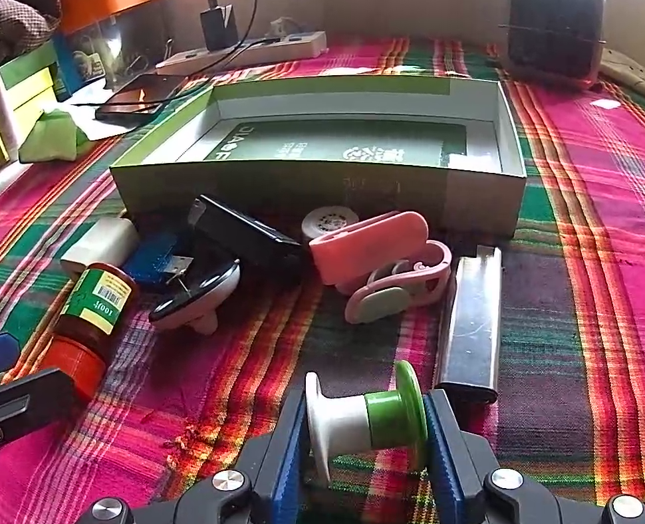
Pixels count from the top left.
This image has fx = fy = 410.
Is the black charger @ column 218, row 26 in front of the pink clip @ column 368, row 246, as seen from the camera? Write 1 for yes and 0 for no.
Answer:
0
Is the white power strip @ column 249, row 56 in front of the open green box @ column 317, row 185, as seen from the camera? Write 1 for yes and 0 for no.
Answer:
0
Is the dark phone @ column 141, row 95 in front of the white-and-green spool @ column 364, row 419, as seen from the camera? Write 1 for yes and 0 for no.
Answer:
0
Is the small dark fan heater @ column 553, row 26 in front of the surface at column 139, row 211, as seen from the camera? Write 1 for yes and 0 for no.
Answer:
0
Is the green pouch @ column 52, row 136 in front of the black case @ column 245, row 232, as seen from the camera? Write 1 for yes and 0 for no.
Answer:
0
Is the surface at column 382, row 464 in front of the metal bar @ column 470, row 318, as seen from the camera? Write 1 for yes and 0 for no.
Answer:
1
